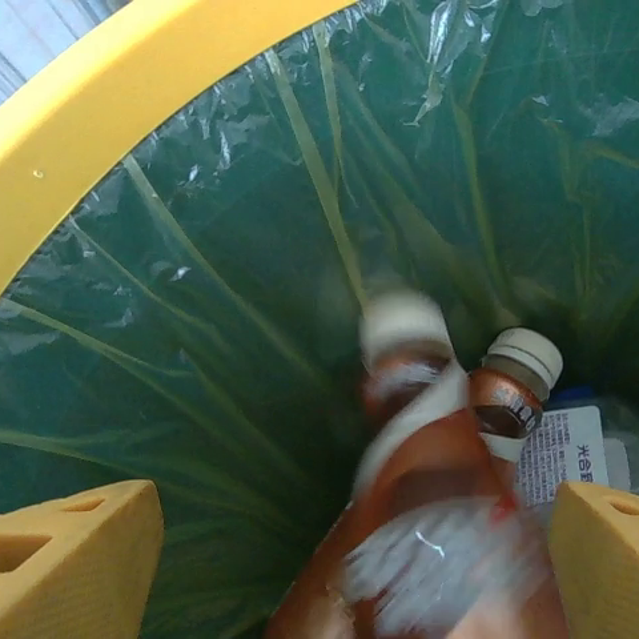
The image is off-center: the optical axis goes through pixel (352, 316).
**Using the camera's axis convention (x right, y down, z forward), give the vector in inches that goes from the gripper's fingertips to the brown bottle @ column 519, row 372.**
2.8, -0.4, 5.1

